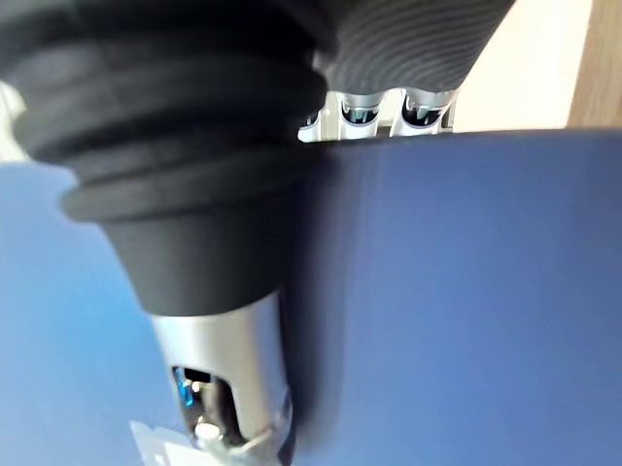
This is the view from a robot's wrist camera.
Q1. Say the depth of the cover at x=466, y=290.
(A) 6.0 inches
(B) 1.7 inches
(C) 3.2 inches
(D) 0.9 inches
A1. (C) 3.2 inches

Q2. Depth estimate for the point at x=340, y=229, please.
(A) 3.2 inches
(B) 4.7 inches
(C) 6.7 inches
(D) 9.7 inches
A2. (A) 3.2 inches

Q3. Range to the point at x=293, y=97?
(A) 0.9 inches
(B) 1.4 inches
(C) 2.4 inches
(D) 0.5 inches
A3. (C) 2.4 inches

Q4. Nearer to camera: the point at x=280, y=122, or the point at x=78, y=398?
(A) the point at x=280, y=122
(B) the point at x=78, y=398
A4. (A) the point at x=280, y=122

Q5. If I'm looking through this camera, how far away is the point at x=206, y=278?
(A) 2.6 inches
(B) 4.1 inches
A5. (A) 2.6 inches

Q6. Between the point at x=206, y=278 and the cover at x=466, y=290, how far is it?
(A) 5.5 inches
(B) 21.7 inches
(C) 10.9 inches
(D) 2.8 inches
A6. (D) 2.8 inches

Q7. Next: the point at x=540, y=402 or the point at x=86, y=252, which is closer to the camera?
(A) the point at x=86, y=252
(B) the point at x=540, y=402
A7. (B) the point at x=540, y=402

